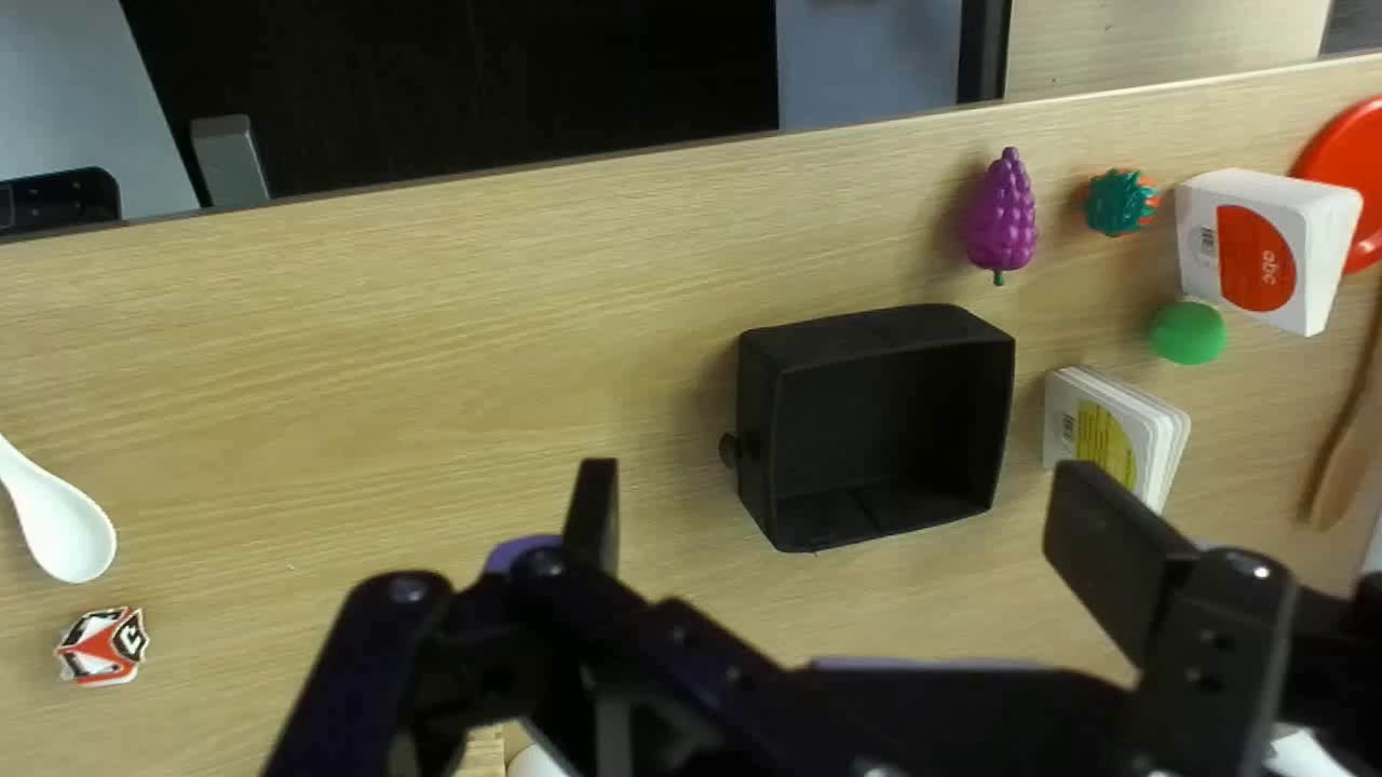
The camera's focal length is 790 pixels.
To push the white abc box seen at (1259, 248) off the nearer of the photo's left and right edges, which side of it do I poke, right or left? Left.
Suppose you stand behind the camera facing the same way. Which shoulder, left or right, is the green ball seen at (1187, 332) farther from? Left.
